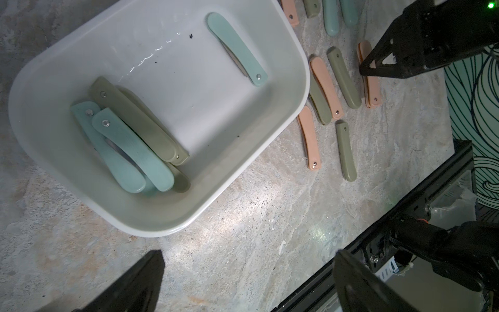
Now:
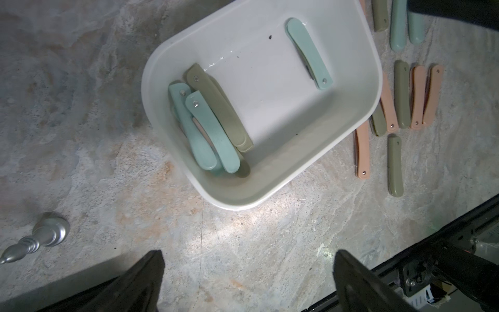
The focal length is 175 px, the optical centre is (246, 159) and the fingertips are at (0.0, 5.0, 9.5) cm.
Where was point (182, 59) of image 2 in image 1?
[77, 74]
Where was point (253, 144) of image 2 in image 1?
[189, 155]
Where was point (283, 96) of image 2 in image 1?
[216, 98]
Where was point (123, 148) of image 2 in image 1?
[31, 184]
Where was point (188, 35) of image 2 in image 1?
[65, 47]
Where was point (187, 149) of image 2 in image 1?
[107, 174]
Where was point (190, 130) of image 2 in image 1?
[107, 154]
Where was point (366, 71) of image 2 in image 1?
[293, 61]
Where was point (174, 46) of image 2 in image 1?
[50, 61]
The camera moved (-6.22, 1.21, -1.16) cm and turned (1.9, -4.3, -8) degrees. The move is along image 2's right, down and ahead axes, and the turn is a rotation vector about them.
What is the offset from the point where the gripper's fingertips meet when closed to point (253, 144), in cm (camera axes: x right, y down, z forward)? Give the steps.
In image 1: (189, 155)
Lens distortion: small
Corrected for the turn = (189, 155) rotated by (-1.9, 4.3, 8) degrees = (204, 154)
Shift in x = 204 - 253 = -49 px
Pixels from centre = 204 - 246 = -42 px
Depth = (focal length × move right - pixels from centre × move ahead) / shift = (175 × (-6.22) - (-42) × (-1.16)) / (-49) = (-1088.5 - 48.72) / (-49) = -1137.22 / (-49) = 23.2 cm
Right of the camera ≈ 0.9 cm
Down from the camera ≈ -1.8 cm
Offset = (right, down, depth) - fingertips = (0.9, -1.8, 23.2) - (0.0, 5.0, 9.5) = (0.9, -6.8, 13.7) cm
Between the fingers? no
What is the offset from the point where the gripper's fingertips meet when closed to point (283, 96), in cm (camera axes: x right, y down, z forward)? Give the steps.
In image 1: (216, 98)
Lens distortion: small
Corrected for the turn = (216, 98) rotated by (-1.9, 4.3, 8) degrees = (238, 102)
Shift in x = 238 - 283 = -45 px
Pixels from centre = 238 - 246 = -8 px
Depth = (focal length × move right - pixels from centre × move ahead) / shift = (175 × (-6.22) - (-8) × (-1.16)) / (-45) = (-1088.5 - 9.28) / (-45) = -1097.78 / (-45) = 24.4 cm
Right of the camera ≈ 5.1 cm
Down from the camera ≈ -8.2 cm
Offset = (right, down, depth) - fingertips = (5.1, -8.2, 24.4) - (0.0, 5.0, 9.5) = (5.1, -13.2, 14.9) cm
Between the fingers? no
